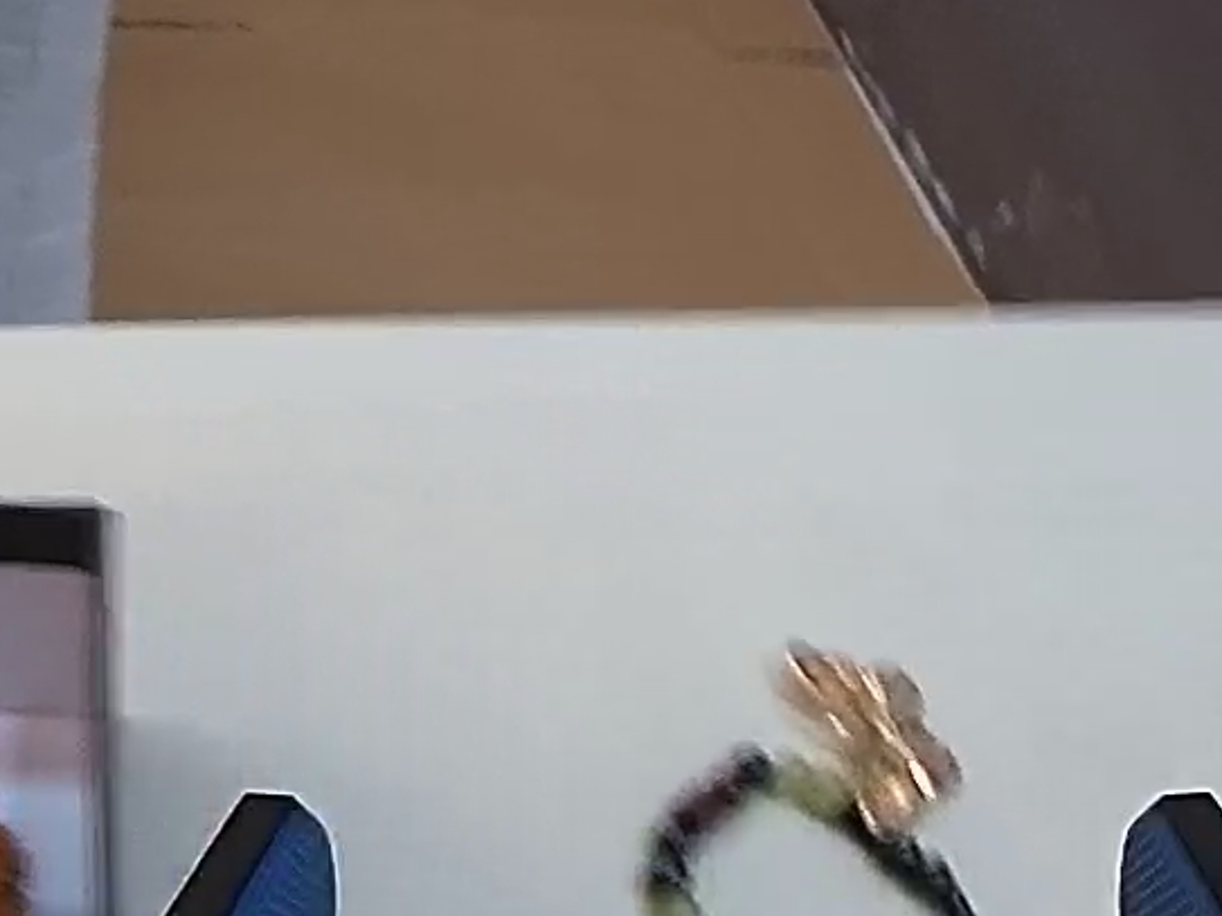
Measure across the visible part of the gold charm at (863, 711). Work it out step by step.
Actual size ≈ 3.7 cm
Edges: (825, 651), (925, 809)
Apparent size = √((925 - 825)² + (809 - 651)²) = 187 px
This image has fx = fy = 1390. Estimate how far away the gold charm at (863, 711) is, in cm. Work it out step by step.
Distance = focal length × actual size / apparent size = 1390 × 3.7 / 187 = 27.5 cm
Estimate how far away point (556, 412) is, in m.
0.296
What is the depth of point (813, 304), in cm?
103.9
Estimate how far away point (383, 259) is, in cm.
93.3
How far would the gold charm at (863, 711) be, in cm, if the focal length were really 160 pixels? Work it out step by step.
Distance = focal length × actual size / apparent size = 160 × 3.7 / 187 = 3.2 cm
